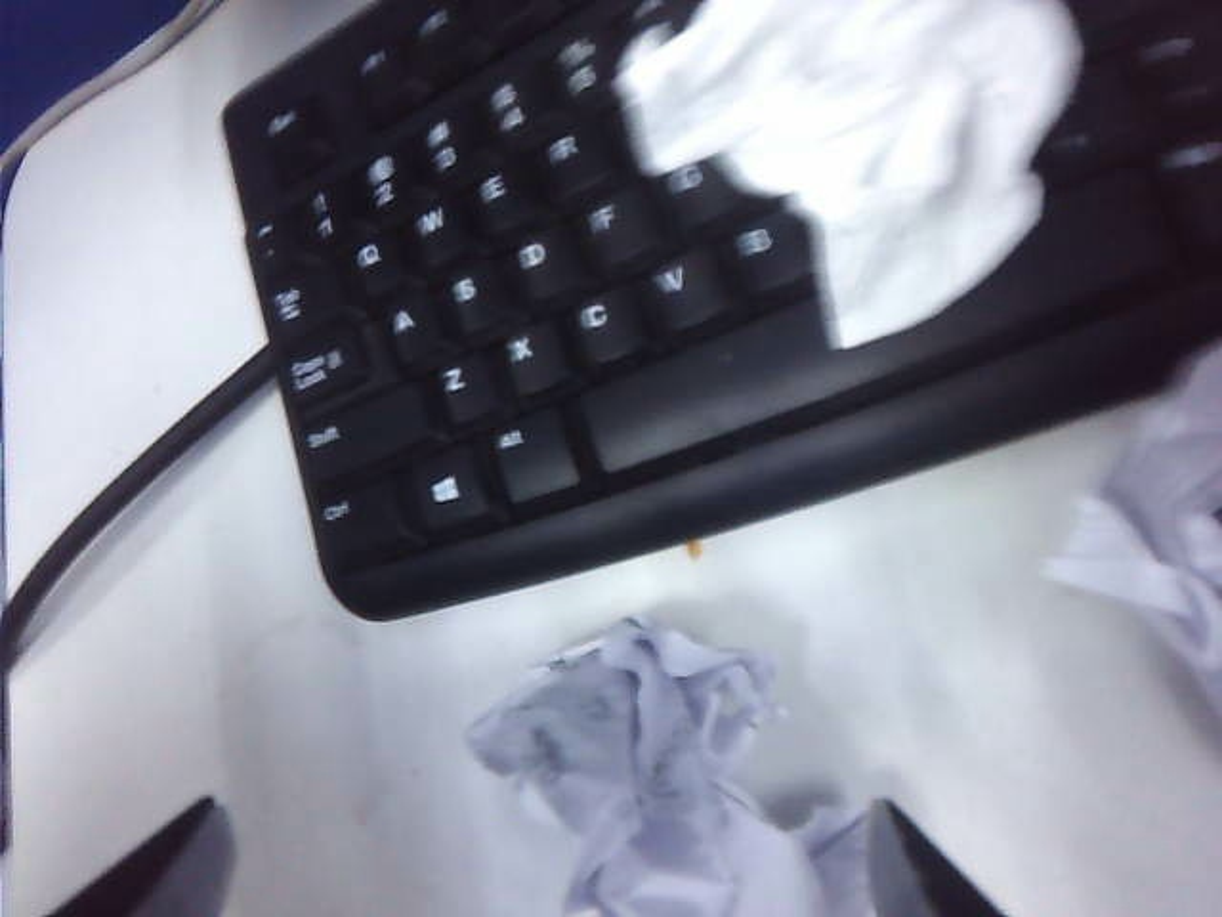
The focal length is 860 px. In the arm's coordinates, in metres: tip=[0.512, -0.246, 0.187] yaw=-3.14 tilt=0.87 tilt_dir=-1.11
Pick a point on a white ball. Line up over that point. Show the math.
White ball: pixel (642, 765)
Going straight down, the gripper lands at: (785, 758)
Error right in the picture ~ -0.026 m
Error up in the picture ~ -0.002 m
Picture right, in the arm's axes = (cos(yaw), sin(yaw)) = (cos(-3.14), sin(-3.14)) = (-1.000, -0.002)
Picture up, in the arm's axes = (-sin(yaw), cos(yaw)) = (0.002, -1.000)
Move = error right * picture right + error up * picture up = -0.026 * (-1.000, -0.002) + (-0.002) * (0.002, -1.000) = (0.026, 0.002) m
New position = tip + move = (0.512, -0.246) + (0.026, 0.002) = (0.538, -0.244) m
Length of the move = sqrt(0.026**2 + 0.002**2) = 0.026 m
Lined up to begin with (within 0.02 m)? 0.026 >= 0.02, so no
